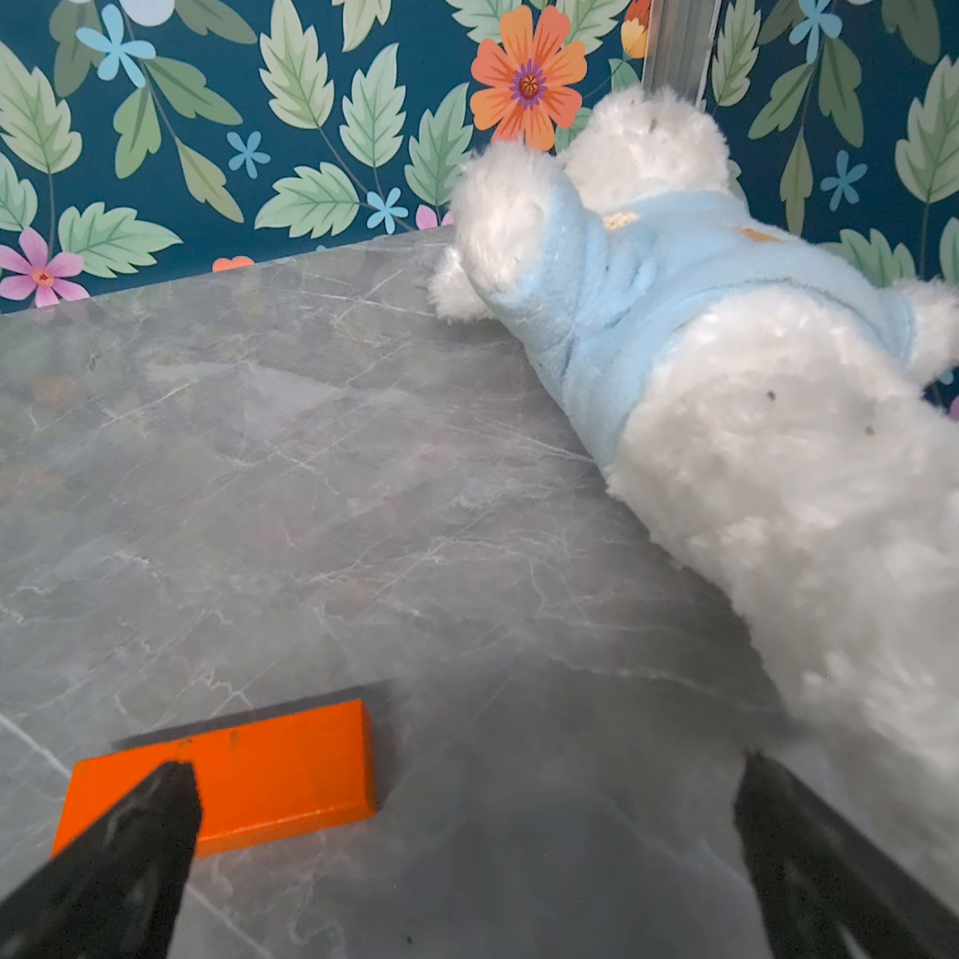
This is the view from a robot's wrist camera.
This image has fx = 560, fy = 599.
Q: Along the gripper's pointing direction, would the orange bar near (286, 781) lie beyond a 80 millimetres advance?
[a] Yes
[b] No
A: b
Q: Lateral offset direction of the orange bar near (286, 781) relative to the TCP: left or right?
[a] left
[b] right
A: a
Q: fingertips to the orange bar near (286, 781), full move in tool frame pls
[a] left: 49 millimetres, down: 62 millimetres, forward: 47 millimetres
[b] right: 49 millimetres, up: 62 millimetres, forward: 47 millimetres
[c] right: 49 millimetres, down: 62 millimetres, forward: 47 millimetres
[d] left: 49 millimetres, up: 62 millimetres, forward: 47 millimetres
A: a
